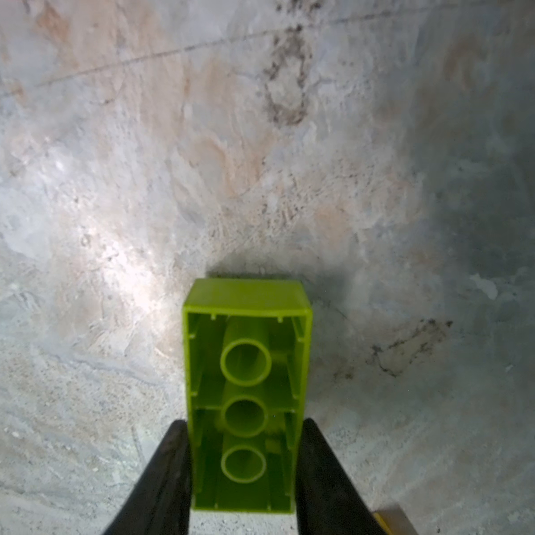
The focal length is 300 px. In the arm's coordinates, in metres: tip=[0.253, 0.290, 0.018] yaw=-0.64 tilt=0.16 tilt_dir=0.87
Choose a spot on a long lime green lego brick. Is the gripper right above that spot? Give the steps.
Long lime green lego brick: at (246, 371)
Where the gripper would land: (239, 435)
Error right in the picture ≈ 0.002 m
Error up in the picture ≈ 0.026 m
Picture right, in the arm's axes = (cos(yaw), sin(yaw)) = (cos(-0.64), sin(-0.64)) = (0.802, -0.597)
Picture up, in the arm's axes = (-sin(yaw), cos(yaw)) = (0.597, 0.802)
Move = error right × picture right + error up × picture up = 0.002 × (0.802, -0.597) + 0.026 × (0.597, 0.802) = (0.017, 0.020) m
New position = tip + move = (0.253, 0.290) + (0.017, 0.020) = (0.270, 0.310) m
Distance to move = √(0.017² + 0.020²) = 0.026 m
Lined up (within 0.02 m)? 0.026 ≥ 0.02, so no
